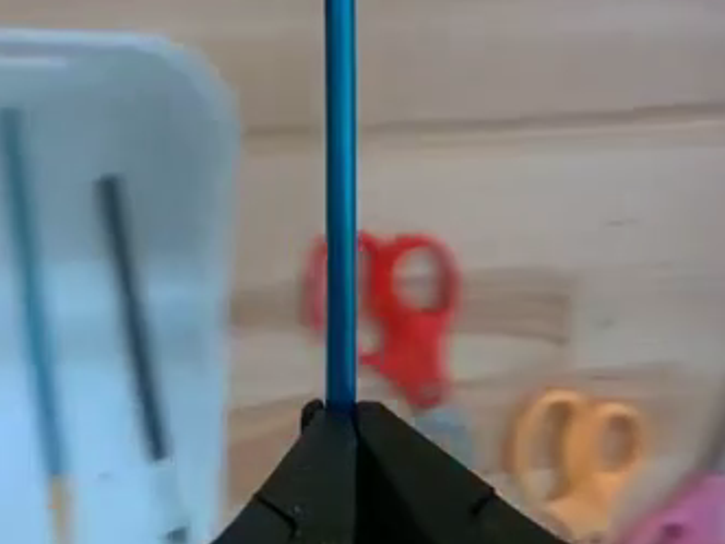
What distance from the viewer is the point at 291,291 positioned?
264 millimetres

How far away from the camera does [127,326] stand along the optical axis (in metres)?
0.251

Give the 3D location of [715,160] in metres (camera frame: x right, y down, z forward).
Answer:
(0.137, -0.043, 0.296)

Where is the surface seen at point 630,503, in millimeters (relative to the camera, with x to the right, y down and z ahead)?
(117, 102, 321)

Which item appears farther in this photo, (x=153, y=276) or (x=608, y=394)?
(x=608, y=394)

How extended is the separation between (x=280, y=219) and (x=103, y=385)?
0.296ft

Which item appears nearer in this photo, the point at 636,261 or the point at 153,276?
the point at 153,276

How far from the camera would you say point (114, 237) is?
0.244 m

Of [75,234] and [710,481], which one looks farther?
[710,481]

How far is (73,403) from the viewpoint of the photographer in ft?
0.824

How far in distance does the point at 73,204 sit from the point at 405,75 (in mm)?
126

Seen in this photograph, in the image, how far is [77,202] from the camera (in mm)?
239

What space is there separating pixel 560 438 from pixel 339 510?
0.827ft

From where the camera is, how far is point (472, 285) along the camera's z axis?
0.924ft

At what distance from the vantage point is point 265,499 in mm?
71

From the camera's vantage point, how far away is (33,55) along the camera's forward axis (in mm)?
227

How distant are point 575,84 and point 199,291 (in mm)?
158

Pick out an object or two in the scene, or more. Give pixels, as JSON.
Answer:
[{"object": "teal stick", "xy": [339, 173]}]
